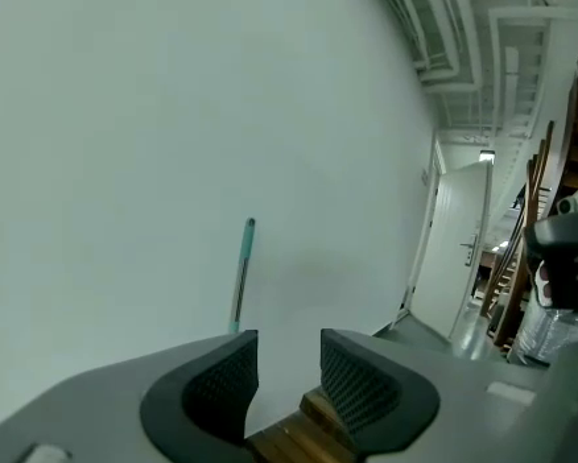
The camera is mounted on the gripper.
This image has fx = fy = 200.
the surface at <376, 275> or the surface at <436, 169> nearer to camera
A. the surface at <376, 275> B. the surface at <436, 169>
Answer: A. the surface at <376, 275>
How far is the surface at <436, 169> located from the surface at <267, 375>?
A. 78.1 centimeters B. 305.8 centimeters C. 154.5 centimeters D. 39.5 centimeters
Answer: B. 305.8 centimeters
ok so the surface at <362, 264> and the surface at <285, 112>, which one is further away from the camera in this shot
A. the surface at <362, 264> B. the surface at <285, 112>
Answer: A. the surface at <362, 264>
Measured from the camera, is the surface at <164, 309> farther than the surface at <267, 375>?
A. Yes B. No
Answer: B. No
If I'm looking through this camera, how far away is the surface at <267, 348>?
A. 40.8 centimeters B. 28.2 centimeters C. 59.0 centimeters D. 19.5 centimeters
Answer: C. 59.0 centimeters
